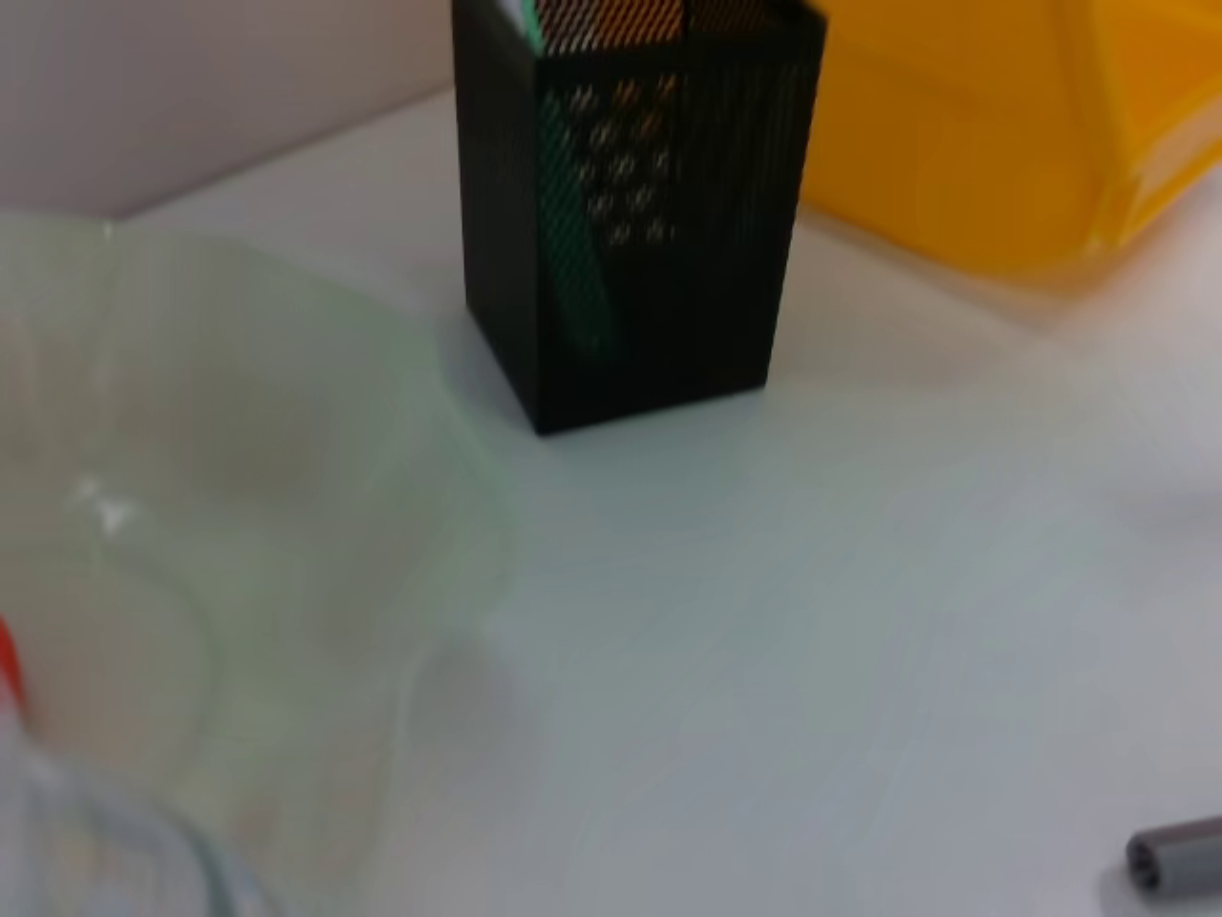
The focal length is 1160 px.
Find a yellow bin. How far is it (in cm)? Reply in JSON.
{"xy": [995, 136], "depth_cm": 33.8}
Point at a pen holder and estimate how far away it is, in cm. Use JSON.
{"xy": [640, 230], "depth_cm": 28.0}
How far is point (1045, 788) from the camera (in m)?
0.240
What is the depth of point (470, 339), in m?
0.343
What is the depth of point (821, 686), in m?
0.256
